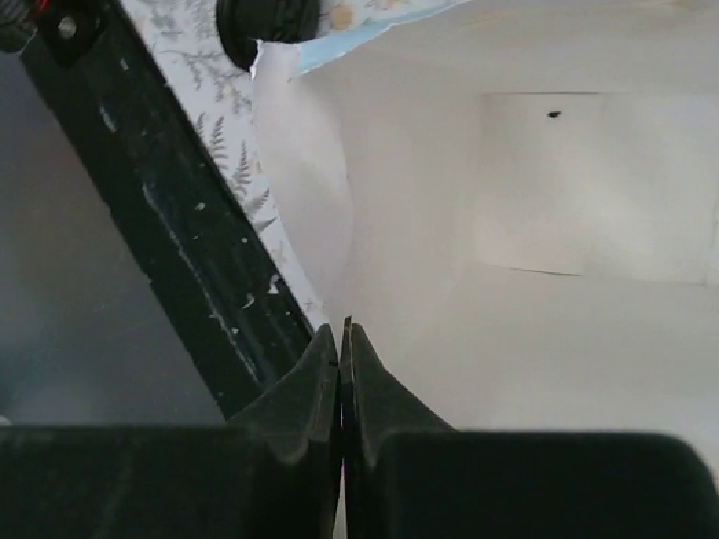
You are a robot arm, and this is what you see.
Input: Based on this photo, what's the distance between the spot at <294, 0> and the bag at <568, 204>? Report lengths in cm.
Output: 24.1 cm
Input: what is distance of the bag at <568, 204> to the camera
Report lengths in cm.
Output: 33.3 cm
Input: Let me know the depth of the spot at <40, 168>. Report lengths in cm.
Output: 54.2 cm
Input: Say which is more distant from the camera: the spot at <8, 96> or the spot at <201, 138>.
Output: the spot at <8, 96>
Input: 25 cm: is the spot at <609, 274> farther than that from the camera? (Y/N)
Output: Y
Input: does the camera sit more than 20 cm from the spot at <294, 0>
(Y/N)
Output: Y
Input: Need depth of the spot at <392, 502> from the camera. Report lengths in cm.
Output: 3.2 cm
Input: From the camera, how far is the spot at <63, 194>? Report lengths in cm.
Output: 53.4 cm
